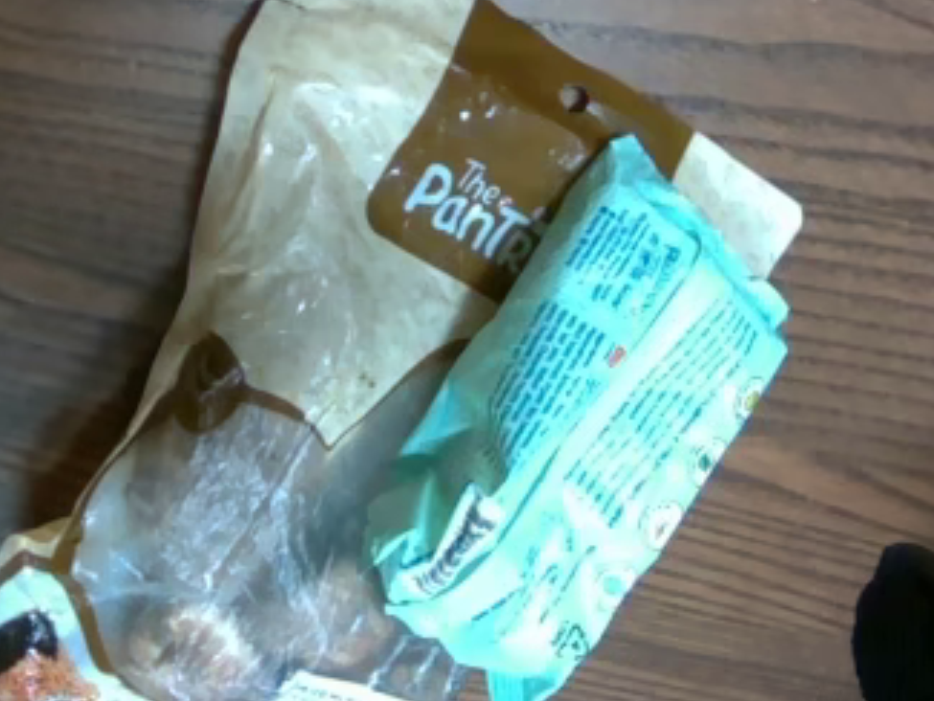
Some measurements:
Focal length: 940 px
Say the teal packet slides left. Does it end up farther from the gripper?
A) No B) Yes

A) No

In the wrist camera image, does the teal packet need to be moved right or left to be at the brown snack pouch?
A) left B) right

A) left

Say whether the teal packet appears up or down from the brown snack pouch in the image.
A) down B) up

A) down

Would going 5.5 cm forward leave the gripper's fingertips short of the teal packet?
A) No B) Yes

B) Yes

